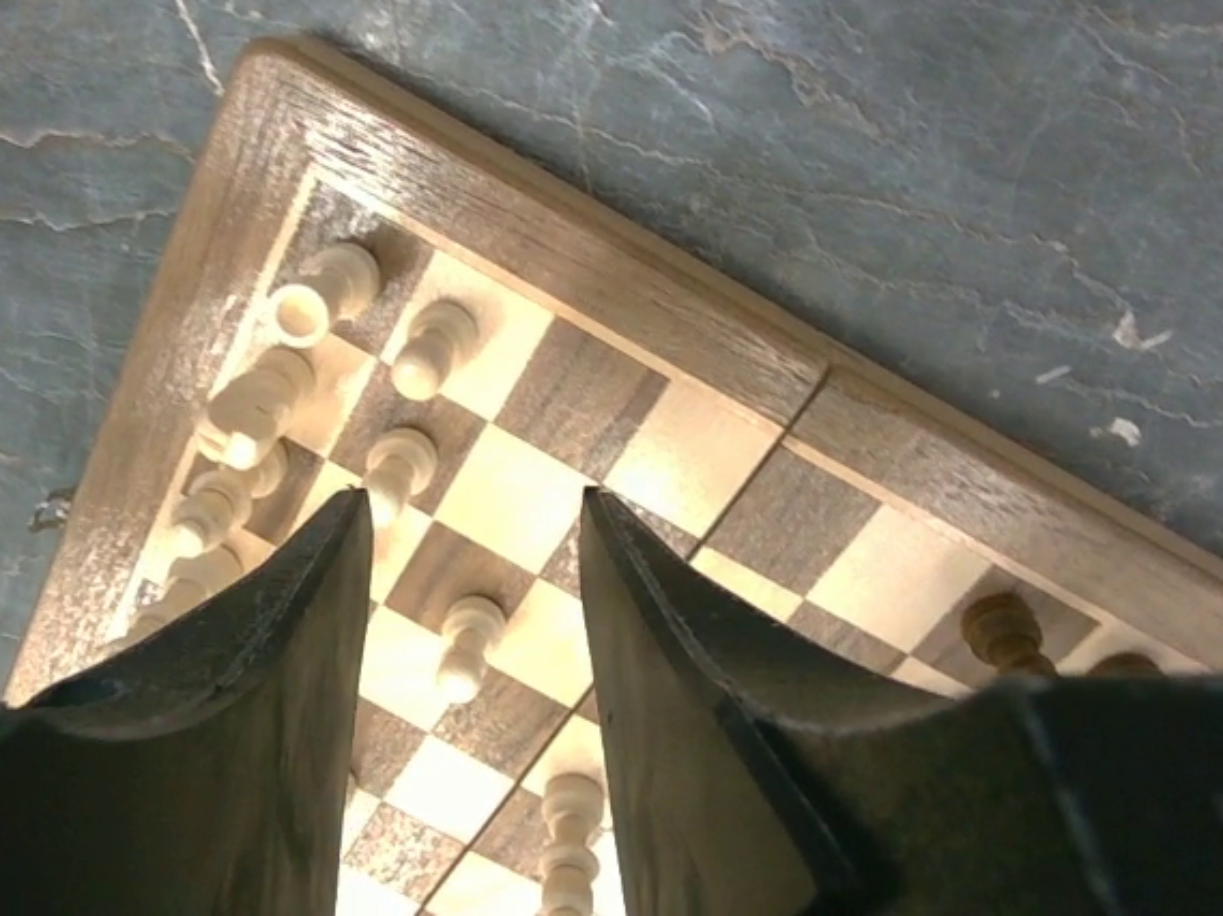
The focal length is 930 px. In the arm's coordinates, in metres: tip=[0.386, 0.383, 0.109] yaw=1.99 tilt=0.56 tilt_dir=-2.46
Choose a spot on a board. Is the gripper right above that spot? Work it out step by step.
Board: pixel (841, 497)
Spot straight below the gripper: (523, 379)
Gap right in the image ≈ 0.073 m
Gap up in the image ≈ -0.025 m
Image right, in the arm's axes = (cos(yaw), sin(yaw)) = (cos(1.99), sin(1.99)) = (-0.407, 0.913)
Image up, in the arm's axes = (-sin(yaw), cos(yaw)) = (-0.913, -0.407)
Move = gap right × image right + gap up × image up = 0.073 × (-0.407, 0.913) + (-0.025) × (-0.913, -0.407) = (-0.007, 0.077) m
New position = tip + move = (0.386, 0.383) + (-0.007, 0.077) = (0.379, 0.460) m
Distance to move = √((-0.007)² + 0.077²) = 0.077 m
Lined up (within 0.02 m)? 0.077 ≥ 0.02, so no
